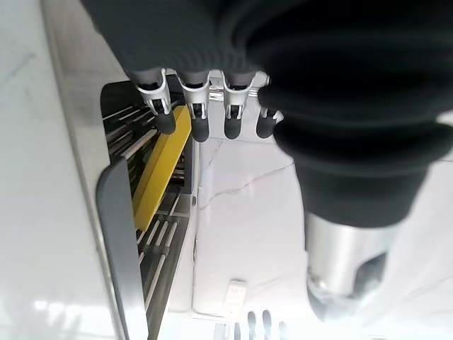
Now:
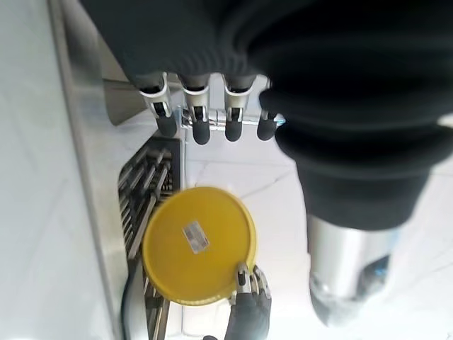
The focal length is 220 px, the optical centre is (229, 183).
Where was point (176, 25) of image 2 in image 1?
on the gripper
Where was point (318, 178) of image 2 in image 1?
on the gripper
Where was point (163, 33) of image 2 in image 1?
on the gripper
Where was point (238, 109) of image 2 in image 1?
on the gripper
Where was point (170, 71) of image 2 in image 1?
on the gripper
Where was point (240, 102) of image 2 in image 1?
on the gripper
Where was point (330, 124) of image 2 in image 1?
on the gripper
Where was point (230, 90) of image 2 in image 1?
on the gripper
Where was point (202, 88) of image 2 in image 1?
on the gripper
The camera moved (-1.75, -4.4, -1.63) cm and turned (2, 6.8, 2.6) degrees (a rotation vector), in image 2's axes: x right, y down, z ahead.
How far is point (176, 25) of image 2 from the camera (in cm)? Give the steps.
In image 1: it moves with the camera, so can't triangulate
Estimated depth ≈ 5.8 cm
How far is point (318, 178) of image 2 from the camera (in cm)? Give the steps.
In image 1: it moves with the camera, so can't triangulate
Estimated depth ≈ 6.5 cm
